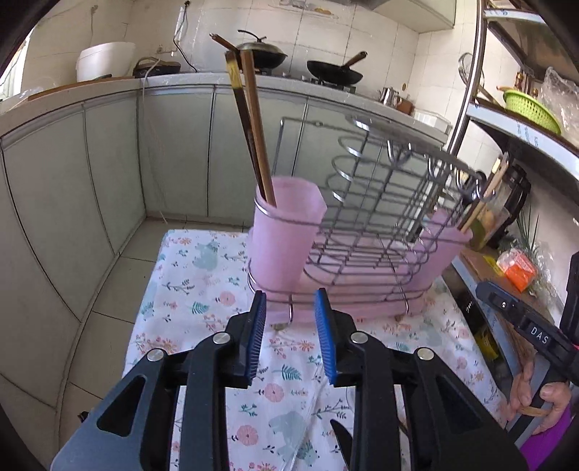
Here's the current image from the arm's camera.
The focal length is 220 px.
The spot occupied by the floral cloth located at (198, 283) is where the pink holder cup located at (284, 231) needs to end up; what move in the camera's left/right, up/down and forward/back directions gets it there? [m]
Left: 0.122 meters, down: 0.068 meters and forward: 0.106 meters.
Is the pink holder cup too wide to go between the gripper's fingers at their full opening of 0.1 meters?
No.
